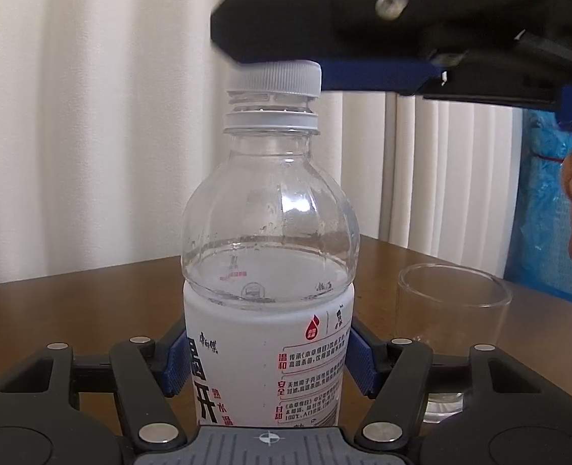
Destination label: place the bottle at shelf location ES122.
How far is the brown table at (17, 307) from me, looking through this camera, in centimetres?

roughly 33.8 centimetres

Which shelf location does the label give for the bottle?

ES122

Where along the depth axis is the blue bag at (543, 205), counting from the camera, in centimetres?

roughly 115.6 centimetres

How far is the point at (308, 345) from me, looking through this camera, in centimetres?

roughly 11.7 centimetres

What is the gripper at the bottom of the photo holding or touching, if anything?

Its jaws are around a clear plastic bottle with a white label.

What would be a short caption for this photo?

Gripper around a plastic bottle

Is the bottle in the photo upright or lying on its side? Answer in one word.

Upright

